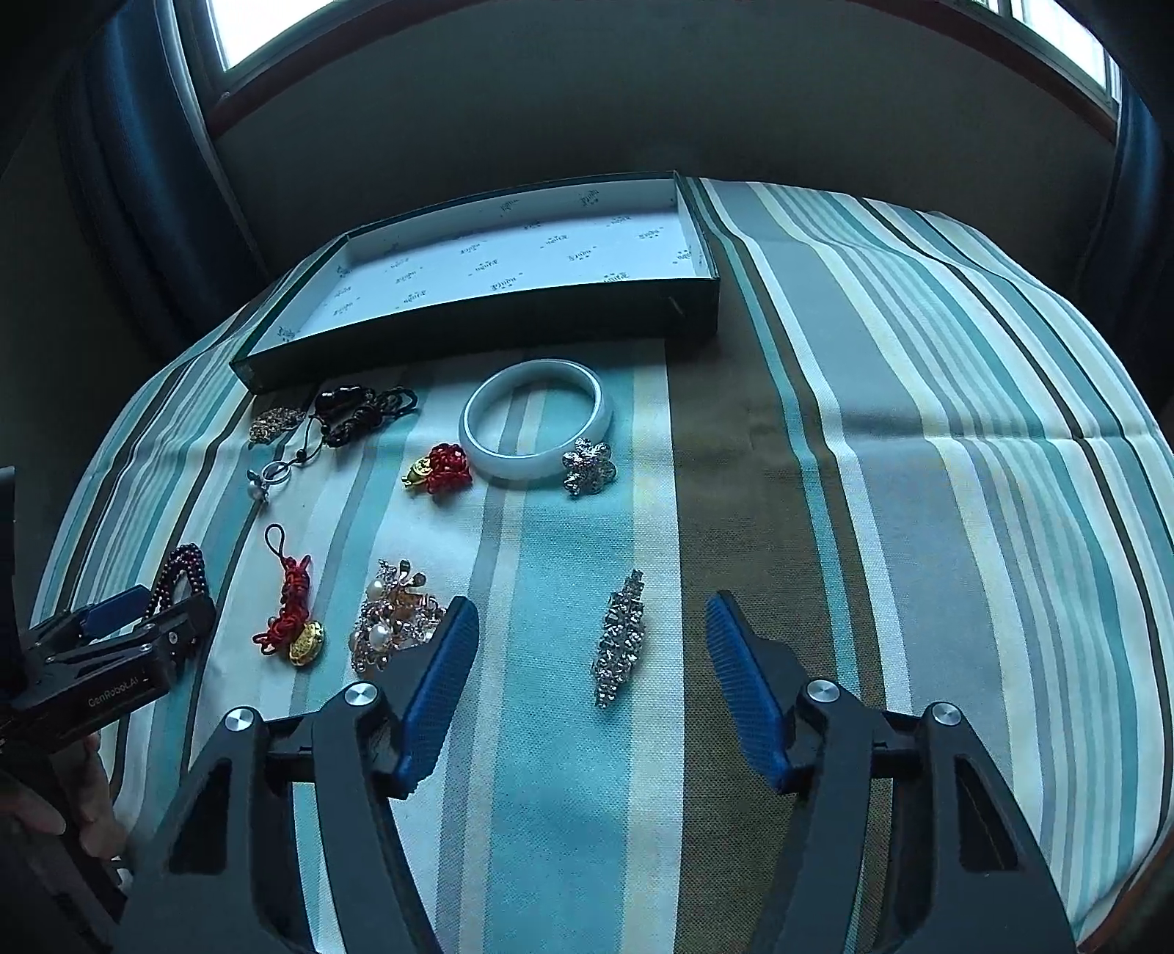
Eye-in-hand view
(1) Horizontal direction for moving the long silver rhinestone clip to the red knot charm at pixel (294, 602)? (left/right)
A. right
B. left
Solution: B
(2) Keeping the long silver rhinestone clip where it is, which way must the red-gold charm at pixel (441, 468) be moved to reach it, right or left?
A. right
B. left
Solution: A
(3) In which direction, left or right, would the pearl brooch need to slide to be horizontally centred in this wrist-camera image?
A. left
B. right
Solution: B
(4) With respect to the small silver flower at pixel (588, 467), what is the relative position of the long silver rhinestone clip at pixel (621, 637) along the camera's left/right, up/down and forward/back axes?
A. 1 cm right, 5 cm down, 4 cm back
B. 1 cm right, 5 cm up, 4 cm back
Solution: A
(5) what move in the camera's directions, left/right, up/down and forward/back, gets the empty dark green tray at pixel (470, 342) to where the small silver flower at pixel (588, 467) is?
A. 7 cm left, 7 cm down, 6 cm back
B. 7 cm right, 7 cm up, 6 cm back
C. 7 cm left, 7 cm up, 6 cm back
D. 7 cm right, 7 cm down, 6 cm back
Solution: D
(6) Image-space vertical direction of the empty dark green tray at pixel (470, 342) relative to the pearl brooch: up or down?
A. down
B. up
Solution: B
(7) The small silver flower narrower than 1 cm?
A. Yes
B. No
Solution: B
